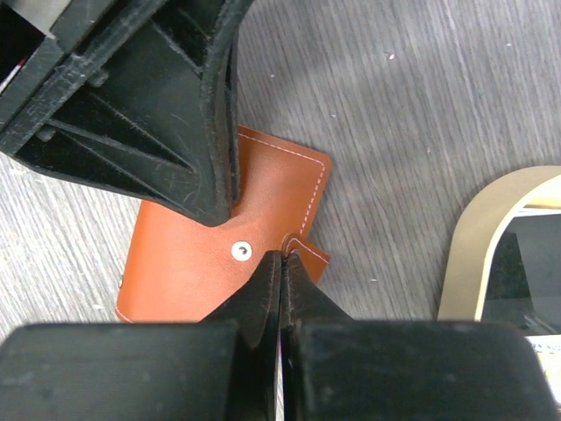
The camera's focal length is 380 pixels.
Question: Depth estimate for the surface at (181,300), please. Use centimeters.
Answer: 17.2

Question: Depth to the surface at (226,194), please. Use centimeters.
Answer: 14.2

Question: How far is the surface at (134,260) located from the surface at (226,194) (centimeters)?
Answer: 6.5

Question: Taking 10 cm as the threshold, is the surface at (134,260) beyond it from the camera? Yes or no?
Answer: Yes.

